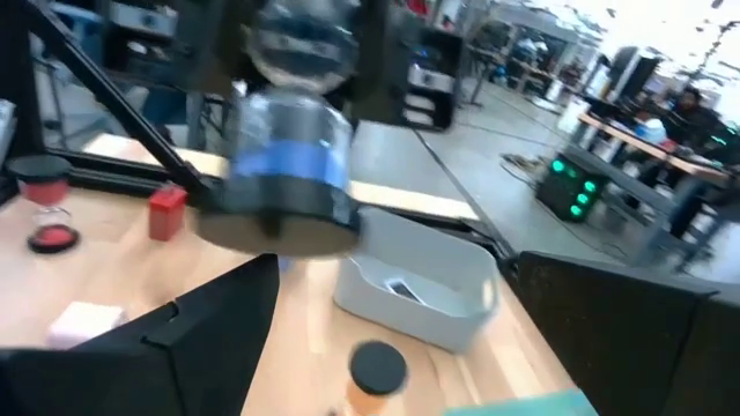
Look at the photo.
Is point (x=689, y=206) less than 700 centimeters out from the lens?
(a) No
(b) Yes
b

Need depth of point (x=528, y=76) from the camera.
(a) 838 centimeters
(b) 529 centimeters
b

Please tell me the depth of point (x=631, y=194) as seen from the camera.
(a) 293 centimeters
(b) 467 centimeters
a

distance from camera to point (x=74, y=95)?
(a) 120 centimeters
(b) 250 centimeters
b

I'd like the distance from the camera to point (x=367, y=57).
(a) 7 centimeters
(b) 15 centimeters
b

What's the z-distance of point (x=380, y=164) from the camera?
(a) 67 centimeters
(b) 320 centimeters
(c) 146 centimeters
b

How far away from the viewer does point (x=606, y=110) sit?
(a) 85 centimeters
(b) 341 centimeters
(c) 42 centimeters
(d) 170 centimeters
b

